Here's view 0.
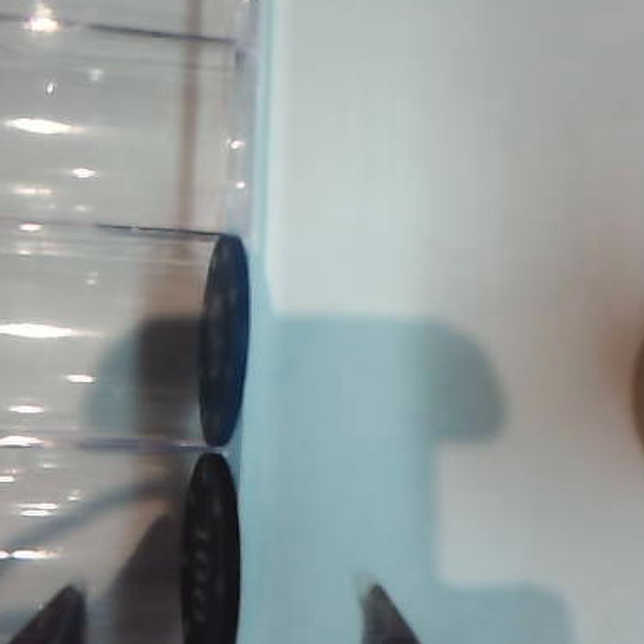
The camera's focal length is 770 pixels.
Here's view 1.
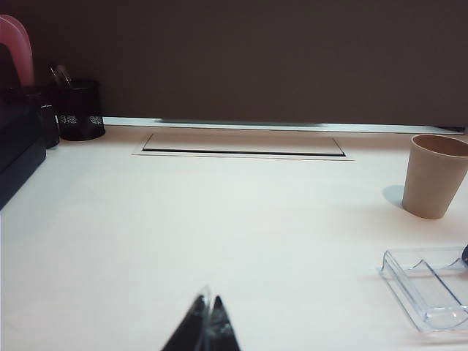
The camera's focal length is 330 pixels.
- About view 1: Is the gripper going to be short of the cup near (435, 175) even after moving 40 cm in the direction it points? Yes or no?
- No
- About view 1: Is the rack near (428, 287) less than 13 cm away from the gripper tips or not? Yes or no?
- No
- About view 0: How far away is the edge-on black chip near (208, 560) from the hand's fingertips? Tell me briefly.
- Distance is 3 cm.
